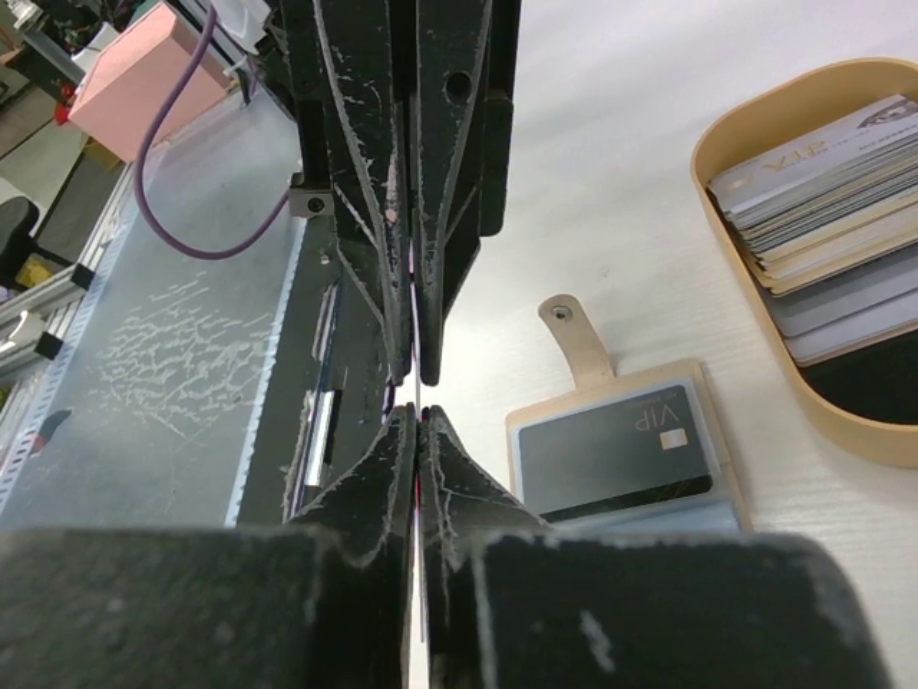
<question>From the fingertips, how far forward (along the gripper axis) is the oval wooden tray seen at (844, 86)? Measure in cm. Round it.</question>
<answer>Around 20cm.</answer>
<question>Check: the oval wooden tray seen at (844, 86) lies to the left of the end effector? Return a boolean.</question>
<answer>False</answer>
